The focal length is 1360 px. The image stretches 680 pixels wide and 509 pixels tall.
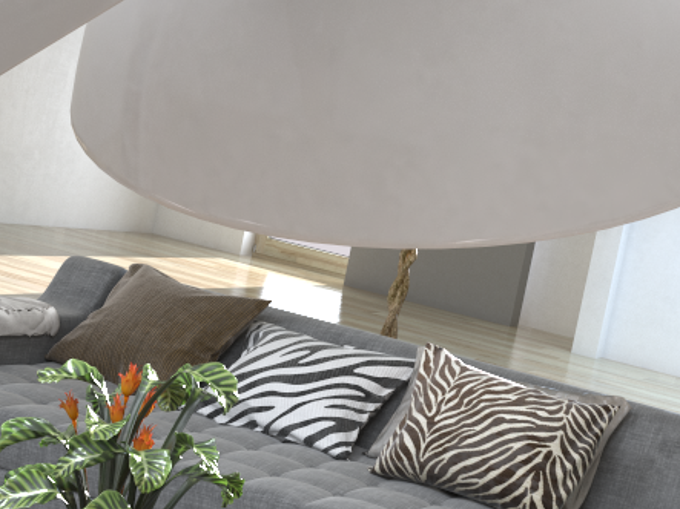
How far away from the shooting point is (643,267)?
10226 millimetres

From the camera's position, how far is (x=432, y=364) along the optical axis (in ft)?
11.6

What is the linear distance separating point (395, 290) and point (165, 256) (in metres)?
7.35

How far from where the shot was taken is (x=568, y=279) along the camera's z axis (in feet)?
37.4

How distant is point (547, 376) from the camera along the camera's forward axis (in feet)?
28.7

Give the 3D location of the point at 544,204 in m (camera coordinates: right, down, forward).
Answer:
(0.04, -0.01, 0.24)

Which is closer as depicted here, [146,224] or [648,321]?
[648,321]

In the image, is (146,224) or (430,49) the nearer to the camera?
(430,49)

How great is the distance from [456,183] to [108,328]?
152 inches

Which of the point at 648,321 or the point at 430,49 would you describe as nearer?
the point at 430,49

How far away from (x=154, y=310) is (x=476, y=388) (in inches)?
42.0

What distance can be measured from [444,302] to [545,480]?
841cm

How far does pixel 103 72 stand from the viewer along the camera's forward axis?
28 cm

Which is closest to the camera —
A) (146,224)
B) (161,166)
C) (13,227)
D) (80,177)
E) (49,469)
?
(161,166)

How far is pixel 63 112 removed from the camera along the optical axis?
1207cm

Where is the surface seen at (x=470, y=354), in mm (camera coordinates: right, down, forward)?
(867, 673, 9098)

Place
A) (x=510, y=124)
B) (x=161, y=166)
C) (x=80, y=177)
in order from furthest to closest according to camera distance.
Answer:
(x=80, y=177)
(x=161, y=166)
(x=510, y=124)

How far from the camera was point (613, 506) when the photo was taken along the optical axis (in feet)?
11.3

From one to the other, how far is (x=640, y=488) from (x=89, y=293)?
184 centimetres

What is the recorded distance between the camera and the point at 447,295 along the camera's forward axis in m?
11.6

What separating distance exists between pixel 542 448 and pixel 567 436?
7 cm

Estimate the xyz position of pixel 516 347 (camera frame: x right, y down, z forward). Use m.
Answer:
(1.29, 0.69, 10.00)

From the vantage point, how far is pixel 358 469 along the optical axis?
3.46 m
